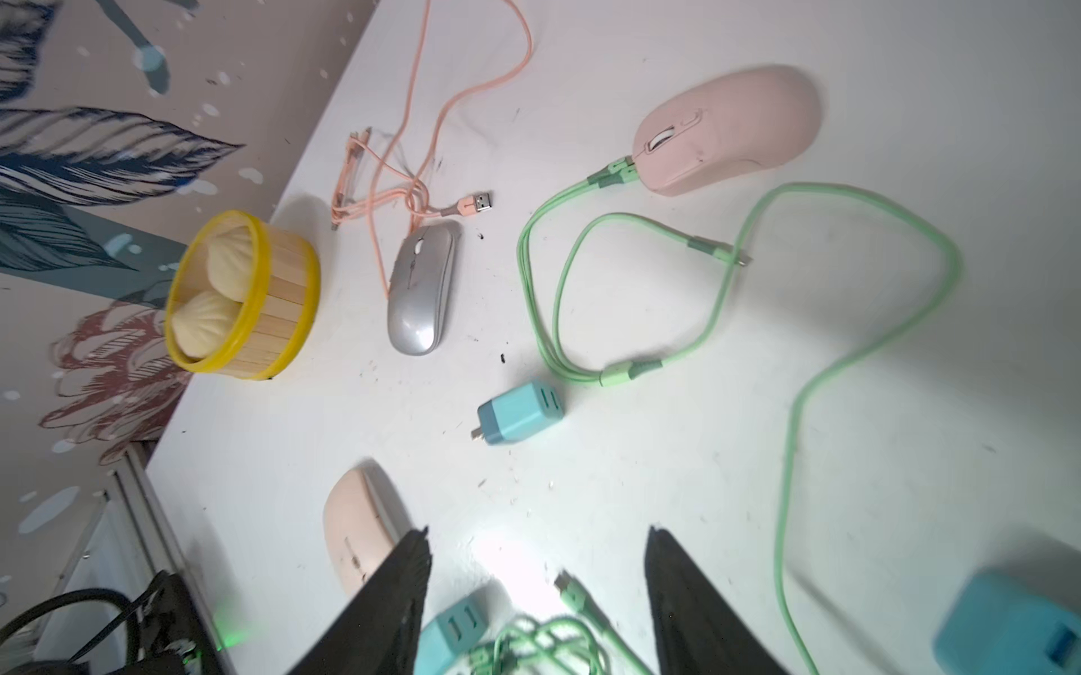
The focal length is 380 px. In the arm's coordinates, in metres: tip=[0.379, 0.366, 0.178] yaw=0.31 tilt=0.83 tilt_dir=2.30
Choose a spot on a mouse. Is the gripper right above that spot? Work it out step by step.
Mouse: pixel (741, 125)
Going straight down, the gripper lands at: (644, 491)
Error right in the image ≈ 0.077 m
Error up in the image ≈ 0.197 m
Image right, in the arm's axes = (cos(yaw), sin(yaw)) = (cos(0.31), sin(0.31)) = (0.952, 0.305)
Image up, in the arm's axes = (-sin(yaw), cos(yaw)) = (-0.305, 0.952)
Move = error right * image right + error up * image up = 0.077 * (0.952, 0.305) + 0.197 * (-0.305, 0.952) = (0.013, 0.211) m
Target = tip + move = (0.379, 0.366) + (0.013, 0.211) = (0.392, 0.577) m
Length of the move = sqrt(0.013^2 + 0.211^2) = 0.211 m
Lined up (within 0.02 m)? 0.211 >= 0.02, so no
